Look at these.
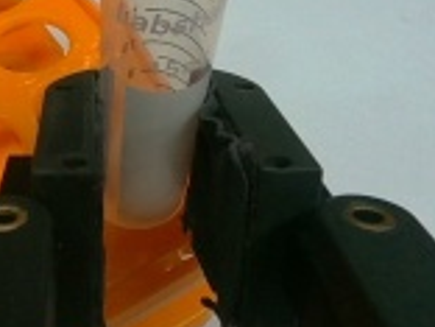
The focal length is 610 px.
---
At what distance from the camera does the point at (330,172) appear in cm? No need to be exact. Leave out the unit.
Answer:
18
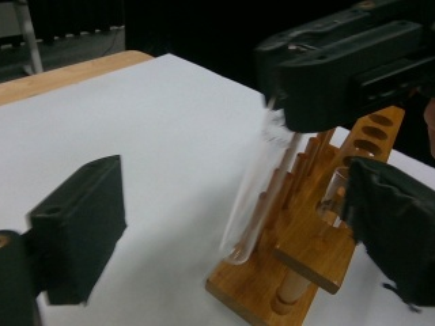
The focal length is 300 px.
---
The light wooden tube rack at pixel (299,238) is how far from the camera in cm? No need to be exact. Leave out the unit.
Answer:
16
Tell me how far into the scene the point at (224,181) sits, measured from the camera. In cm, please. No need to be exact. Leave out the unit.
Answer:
31
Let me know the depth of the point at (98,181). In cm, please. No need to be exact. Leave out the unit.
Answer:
8
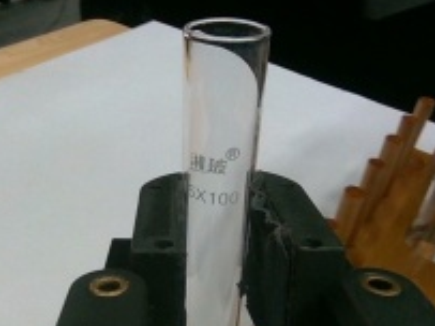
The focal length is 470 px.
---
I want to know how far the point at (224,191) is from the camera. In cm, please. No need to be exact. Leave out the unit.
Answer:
8
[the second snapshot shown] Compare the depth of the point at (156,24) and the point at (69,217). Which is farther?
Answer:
point at (156,24)
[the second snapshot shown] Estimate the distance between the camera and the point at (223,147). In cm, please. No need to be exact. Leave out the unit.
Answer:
36
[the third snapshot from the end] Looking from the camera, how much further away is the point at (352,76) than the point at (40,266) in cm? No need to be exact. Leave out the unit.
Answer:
15
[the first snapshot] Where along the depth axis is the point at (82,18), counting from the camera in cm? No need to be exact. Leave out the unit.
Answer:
14
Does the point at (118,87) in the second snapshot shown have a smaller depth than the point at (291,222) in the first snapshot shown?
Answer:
no
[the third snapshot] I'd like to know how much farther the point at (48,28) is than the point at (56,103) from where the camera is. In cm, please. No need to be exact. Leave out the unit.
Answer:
167
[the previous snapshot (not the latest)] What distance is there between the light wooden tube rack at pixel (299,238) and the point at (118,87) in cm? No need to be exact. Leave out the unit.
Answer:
37
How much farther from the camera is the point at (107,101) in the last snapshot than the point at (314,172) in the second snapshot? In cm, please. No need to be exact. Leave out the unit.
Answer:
10
